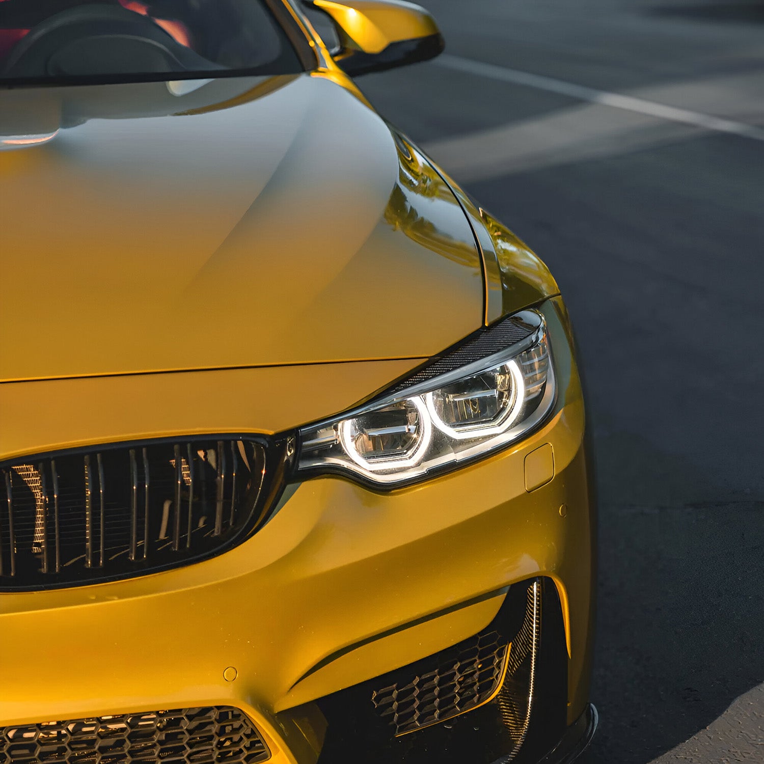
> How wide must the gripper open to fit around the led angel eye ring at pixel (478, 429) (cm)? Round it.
The led angel eye ring at pixel (478, 429): about 15 cm.
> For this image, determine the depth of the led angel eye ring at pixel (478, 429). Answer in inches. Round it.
About 104 in.
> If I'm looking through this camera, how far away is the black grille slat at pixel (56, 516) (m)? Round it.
The depth is 2.46 m.
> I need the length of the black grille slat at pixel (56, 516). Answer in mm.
172 mm.
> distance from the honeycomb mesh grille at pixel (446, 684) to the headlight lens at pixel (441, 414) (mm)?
443 mm
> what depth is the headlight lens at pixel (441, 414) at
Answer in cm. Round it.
Close to 263 cm.
